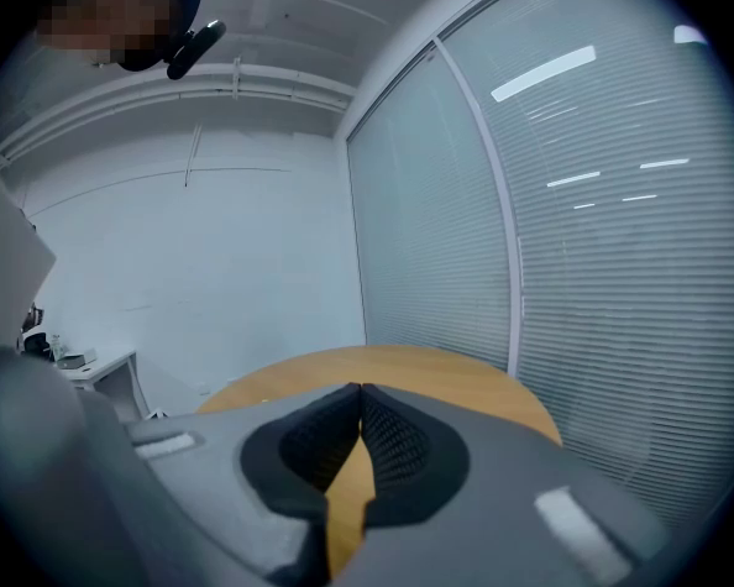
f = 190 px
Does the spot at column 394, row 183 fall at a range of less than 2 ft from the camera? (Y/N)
N
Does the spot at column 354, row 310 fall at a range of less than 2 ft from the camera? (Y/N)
N
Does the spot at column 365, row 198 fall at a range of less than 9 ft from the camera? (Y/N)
Y
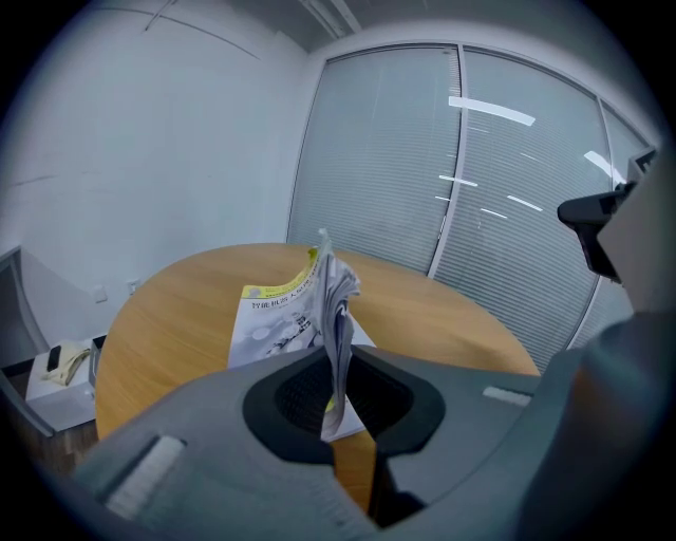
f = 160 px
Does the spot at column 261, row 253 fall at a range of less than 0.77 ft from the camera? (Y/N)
N
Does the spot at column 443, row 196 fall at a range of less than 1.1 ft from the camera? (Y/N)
N
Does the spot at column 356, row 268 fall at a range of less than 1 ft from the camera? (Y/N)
N
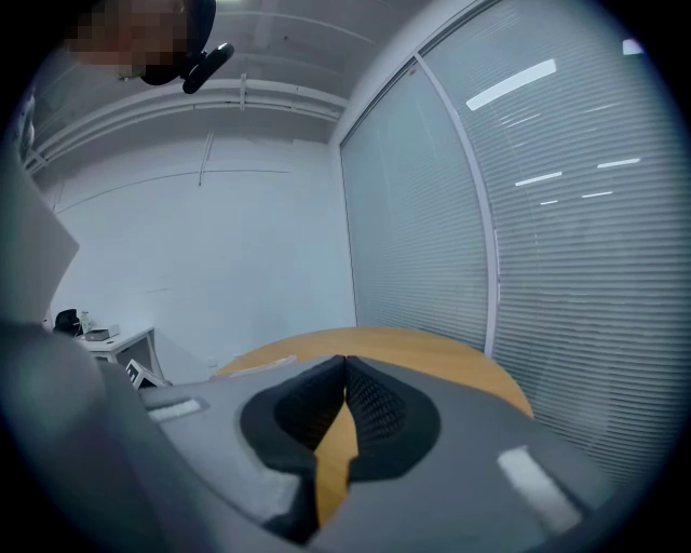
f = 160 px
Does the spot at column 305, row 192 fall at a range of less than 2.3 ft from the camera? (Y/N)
N
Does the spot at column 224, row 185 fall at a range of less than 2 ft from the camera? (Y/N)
N
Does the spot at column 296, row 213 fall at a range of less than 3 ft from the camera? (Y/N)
N
